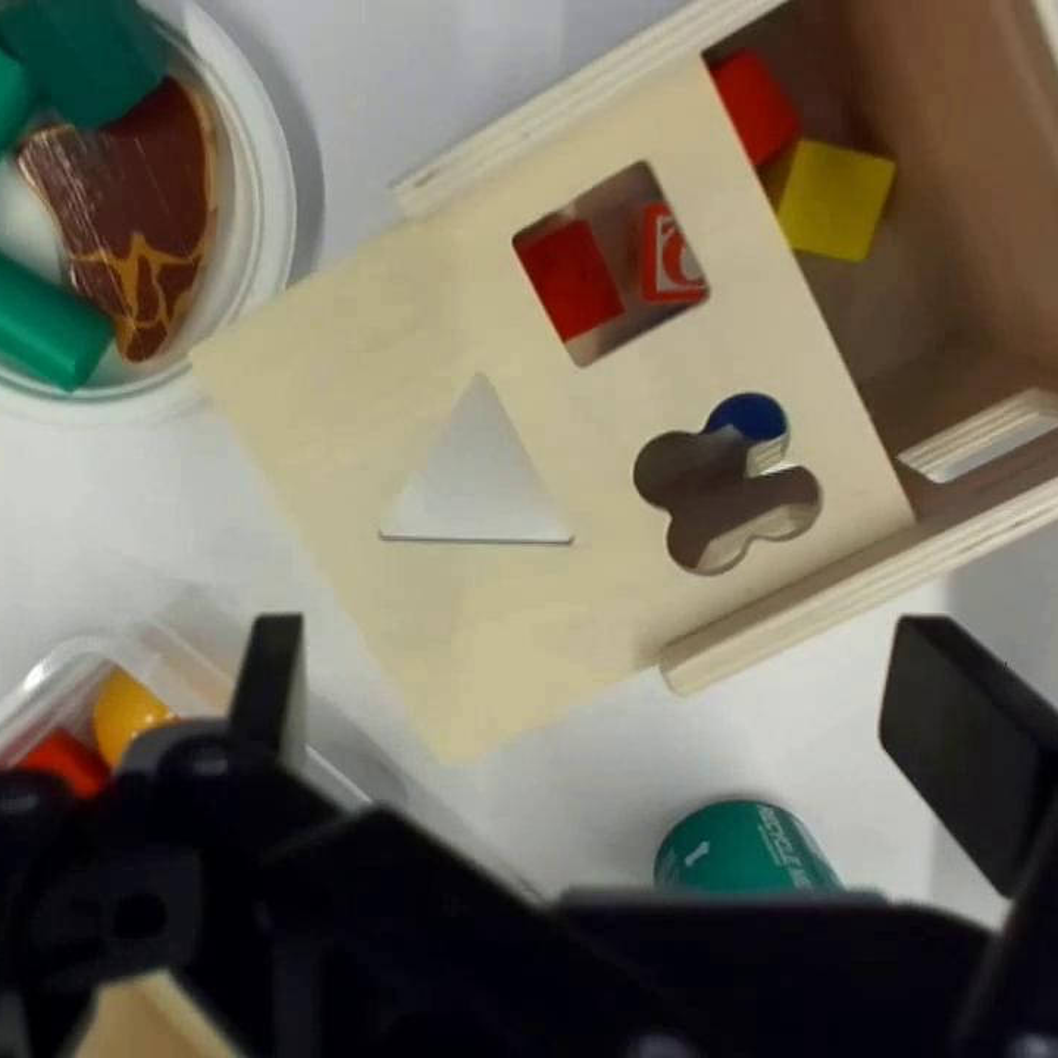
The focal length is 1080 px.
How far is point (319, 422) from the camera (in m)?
0.263
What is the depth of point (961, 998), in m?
0.082
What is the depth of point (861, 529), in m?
0.269
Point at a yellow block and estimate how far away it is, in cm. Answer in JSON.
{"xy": [828, 181], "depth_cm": 33.6}
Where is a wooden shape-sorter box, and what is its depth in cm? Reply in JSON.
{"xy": [991, 369], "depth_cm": 32.9}
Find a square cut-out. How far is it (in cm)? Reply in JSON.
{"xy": [606, 254], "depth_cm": 35.4}
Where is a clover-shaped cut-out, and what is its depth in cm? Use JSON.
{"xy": [716, 479], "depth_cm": 29.7}
